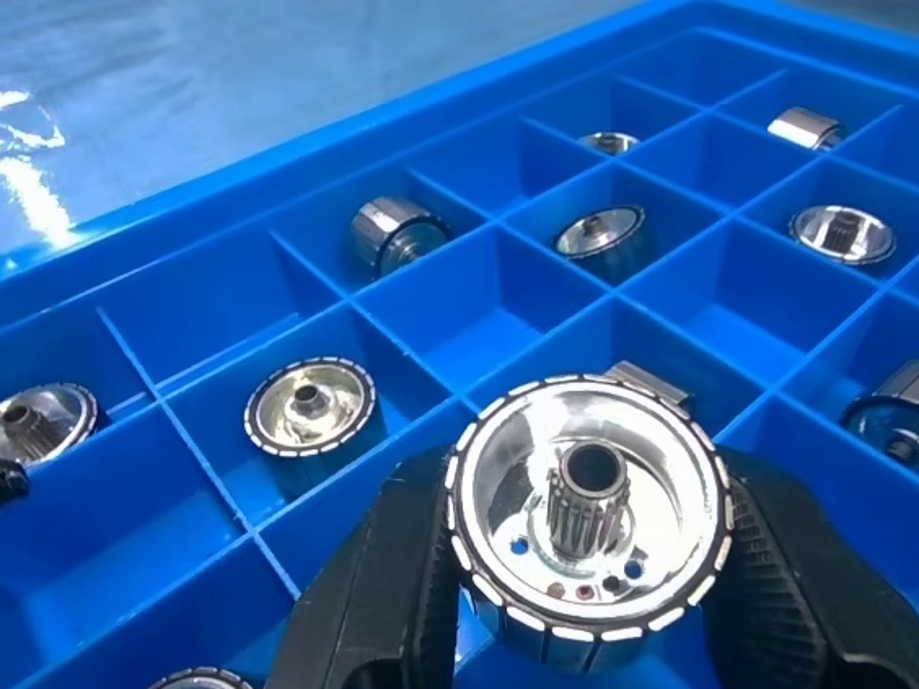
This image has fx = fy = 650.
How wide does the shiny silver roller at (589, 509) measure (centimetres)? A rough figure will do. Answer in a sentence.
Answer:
The real width of the shiny silver roller at (589, 509) is roughly 4 centimetres.
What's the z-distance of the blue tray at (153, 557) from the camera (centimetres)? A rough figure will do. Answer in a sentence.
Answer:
In this image, the depth of the blue tray at (153, 557) is roughly 17 centimetres.
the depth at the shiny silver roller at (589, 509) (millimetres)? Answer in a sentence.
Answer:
The distance between the lens and the shiny silver roller at (589, 509) is 76 millimetres.
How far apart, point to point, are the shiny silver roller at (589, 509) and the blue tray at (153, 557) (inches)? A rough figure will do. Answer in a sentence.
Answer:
The Euclidean distance from the shiny silver roller at (589, 509) to the blue tray at (153, 557) measures 6 inches.
